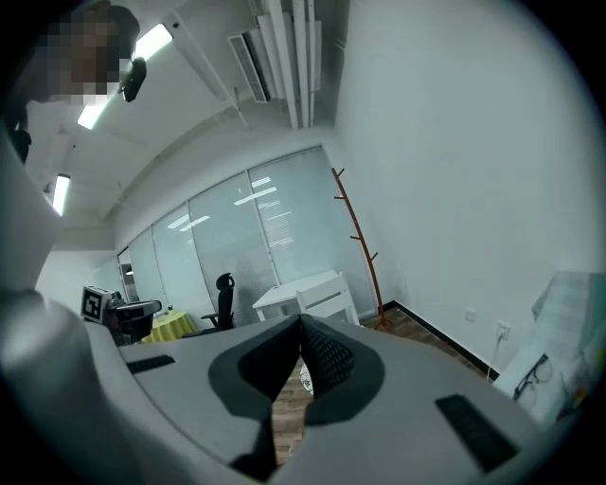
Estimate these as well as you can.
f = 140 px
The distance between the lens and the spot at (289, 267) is one hundred sixty-six centimetres.
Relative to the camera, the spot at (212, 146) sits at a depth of one hundred seventy centimetres.
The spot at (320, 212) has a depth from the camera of one hundred sixty-four centimetres.
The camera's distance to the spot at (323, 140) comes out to one hundred sixty-two centimetres.
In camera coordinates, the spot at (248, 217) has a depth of one hundred sixty-eight centimetres.
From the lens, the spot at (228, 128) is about one hundred sixty-eight centimetres away.
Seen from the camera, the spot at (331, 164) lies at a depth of one hundred sixty-two centimetres.
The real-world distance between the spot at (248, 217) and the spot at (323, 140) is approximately one hundred thirty-eight centimetres.
